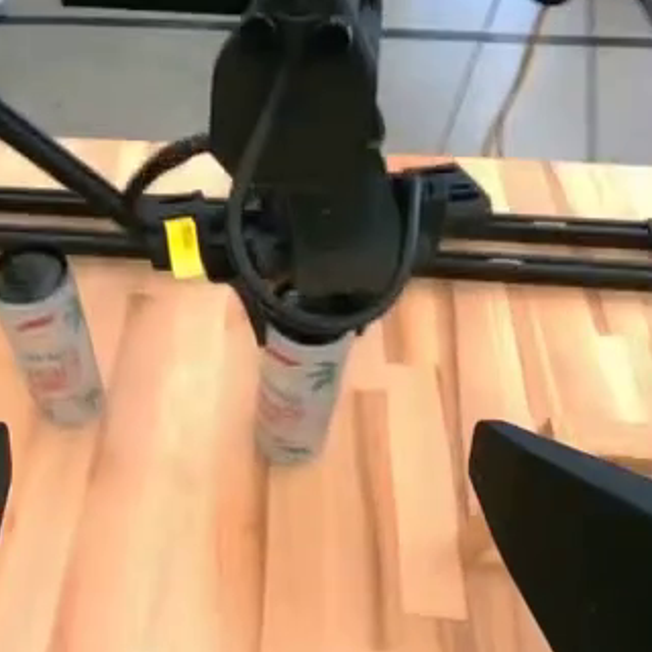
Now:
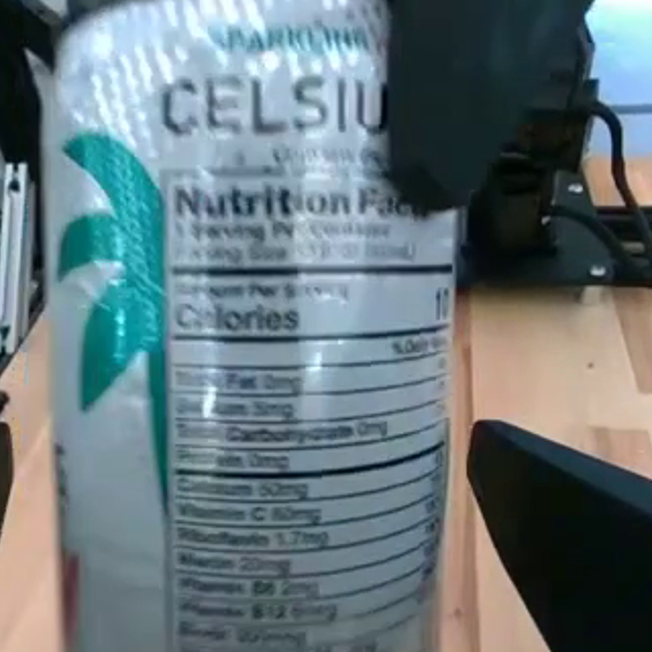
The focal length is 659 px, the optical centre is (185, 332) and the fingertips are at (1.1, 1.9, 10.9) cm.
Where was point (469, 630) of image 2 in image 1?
[260, 541]
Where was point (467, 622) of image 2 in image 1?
[259, 536]
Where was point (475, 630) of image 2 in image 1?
[263, 541]
